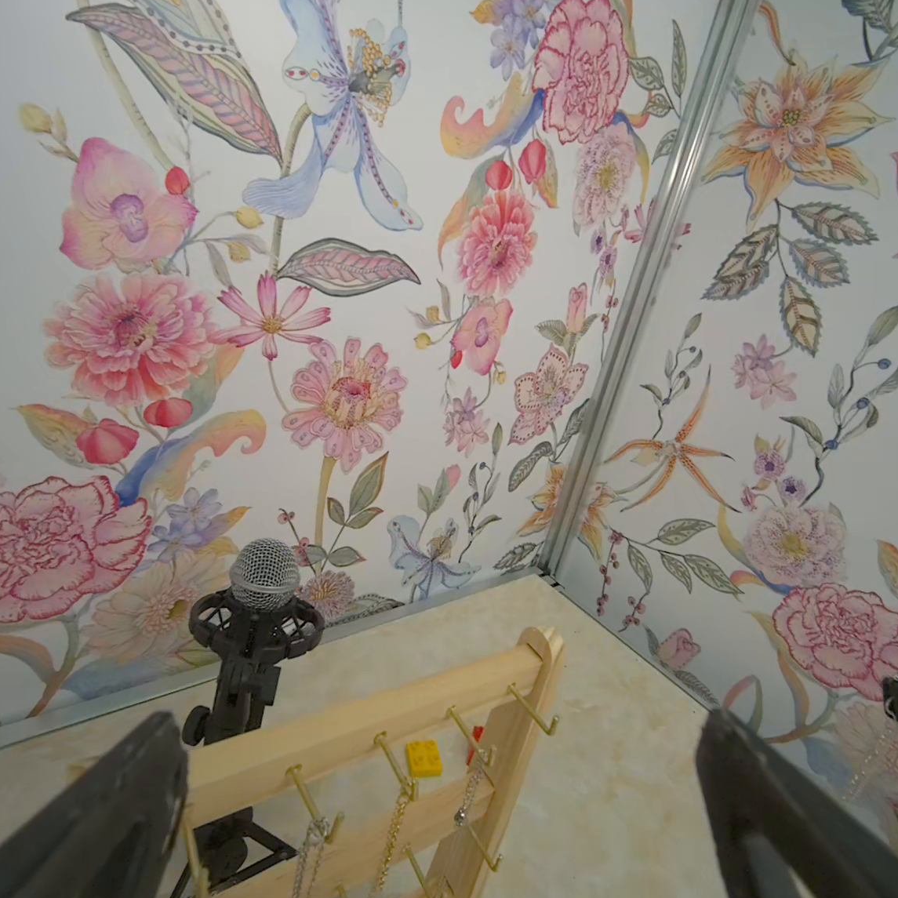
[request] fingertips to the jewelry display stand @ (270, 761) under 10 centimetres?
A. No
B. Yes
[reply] A
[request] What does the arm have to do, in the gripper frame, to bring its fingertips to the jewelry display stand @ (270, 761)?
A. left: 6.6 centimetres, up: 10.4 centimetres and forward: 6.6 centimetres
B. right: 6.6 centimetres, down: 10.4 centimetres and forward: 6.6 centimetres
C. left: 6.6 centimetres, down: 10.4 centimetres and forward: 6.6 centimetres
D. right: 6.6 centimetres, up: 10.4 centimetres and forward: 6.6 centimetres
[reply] C
